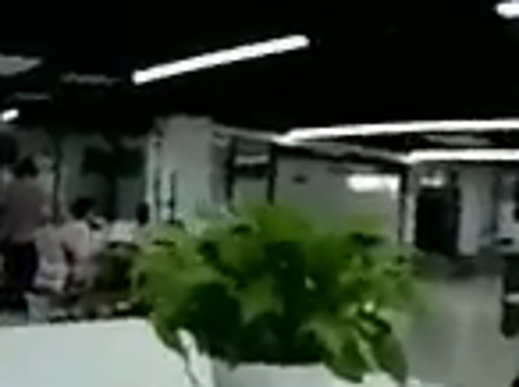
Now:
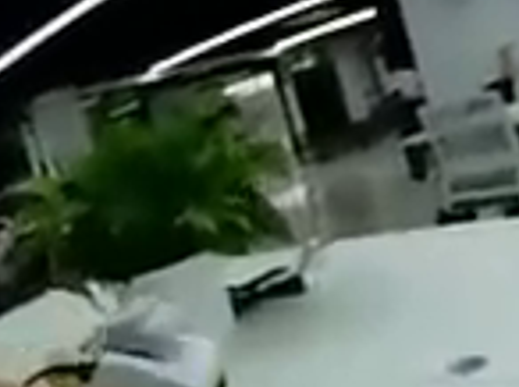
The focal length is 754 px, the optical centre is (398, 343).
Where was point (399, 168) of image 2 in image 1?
[490, 313]
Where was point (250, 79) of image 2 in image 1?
[377, 176]
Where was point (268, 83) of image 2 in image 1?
[392, 186]
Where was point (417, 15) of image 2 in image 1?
out of view
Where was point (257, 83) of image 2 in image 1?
[382, 182]
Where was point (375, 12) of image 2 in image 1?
out of view
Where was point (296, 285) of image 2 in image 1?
out of view
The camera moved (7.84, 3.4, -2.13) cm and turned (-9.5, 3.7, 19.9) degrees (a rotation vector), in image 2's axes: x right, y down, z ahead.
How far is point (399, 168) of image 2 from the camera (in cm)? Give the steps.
Same point in image 1: (490, 313)
Lens distortion: small
Corrected for the turn = (490, 313) rotated by (9.5, -3.7, -19.9) degrees = (406, 167)
Shift in x = 406 − 399 = 7 px, too small to triangulate
Estimated depth ≈ 565.4 cm
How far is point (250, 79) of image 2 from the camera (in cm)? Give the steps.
Same point in image 1: (377, 176)
Lens distortion: too large to triangulate
Estimated depth ≈ 524.7 cm
